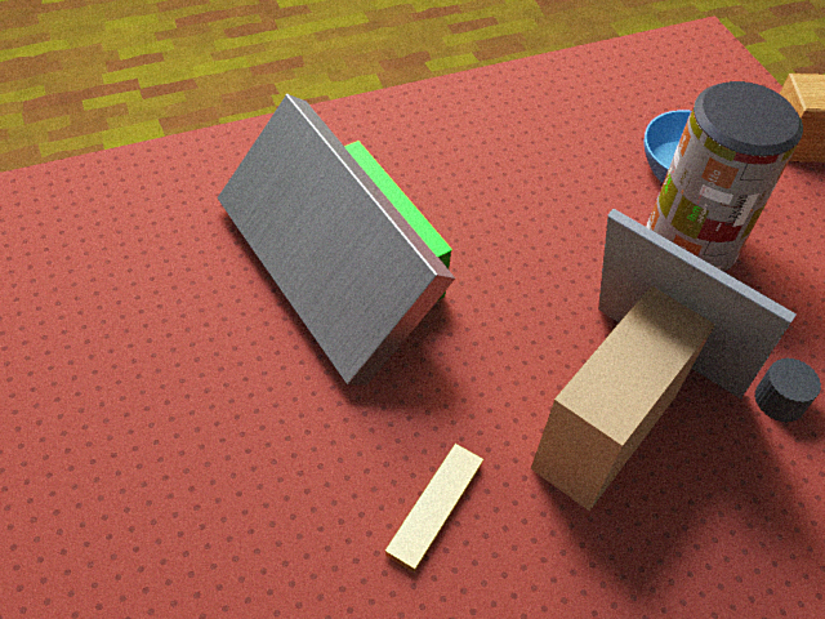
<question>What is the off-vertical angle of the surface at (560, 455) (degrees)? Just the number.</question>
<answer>0</answer>
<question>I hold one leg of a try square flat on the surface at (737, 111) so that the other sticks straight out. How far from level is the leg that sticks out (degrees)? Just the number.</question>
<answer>90</answer>
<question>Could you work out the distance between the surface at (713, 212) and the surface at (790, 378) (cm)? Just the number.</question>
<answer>11.3</answer>
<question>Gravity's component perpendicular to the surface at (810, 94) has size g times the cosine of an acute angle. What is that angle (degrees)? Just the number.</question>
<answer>0</answer>
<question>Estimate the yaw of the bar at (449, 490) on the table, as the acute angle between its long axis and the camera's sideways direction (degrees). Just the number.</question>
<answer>59</answer>
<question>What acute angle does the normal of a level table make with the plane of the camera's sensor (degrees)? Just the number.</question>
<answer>53</answer>
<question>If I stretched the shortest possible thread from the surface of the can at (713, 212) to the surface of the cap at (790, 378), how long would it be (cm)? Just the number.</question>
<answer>8.4</answer>
